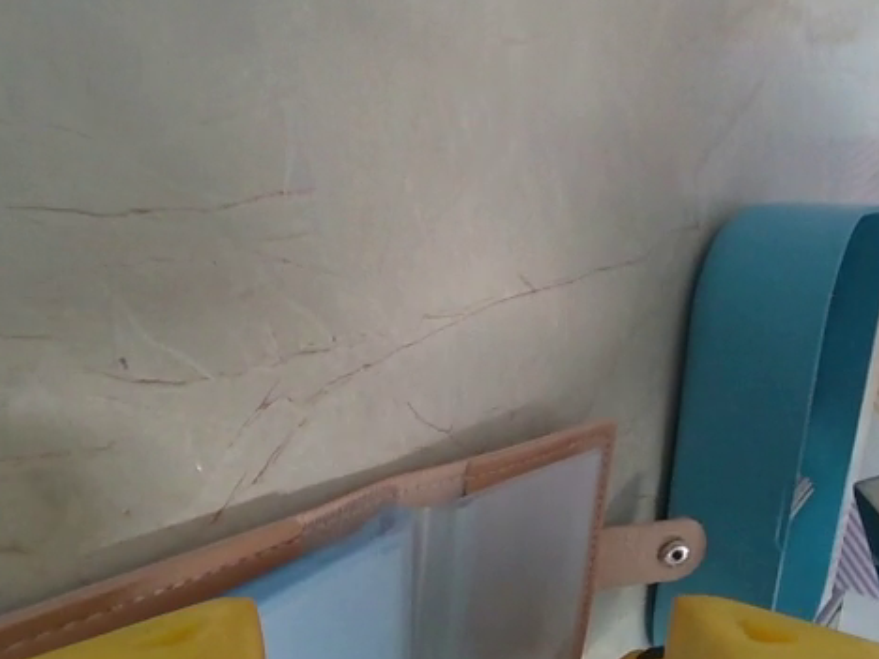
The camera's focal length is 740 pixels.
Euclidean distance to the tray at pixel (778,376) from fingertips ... 0.16 metres
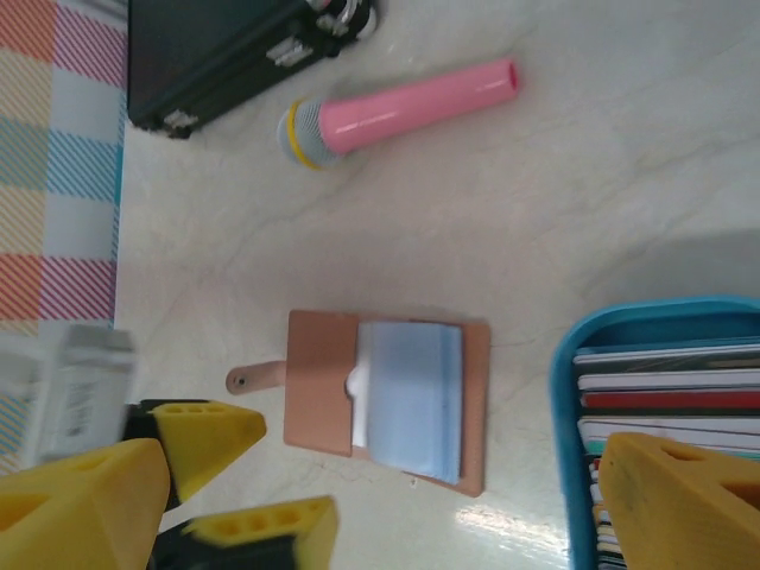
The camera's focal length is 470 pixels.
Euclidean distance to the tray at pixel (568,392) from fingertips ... 0.16 metres
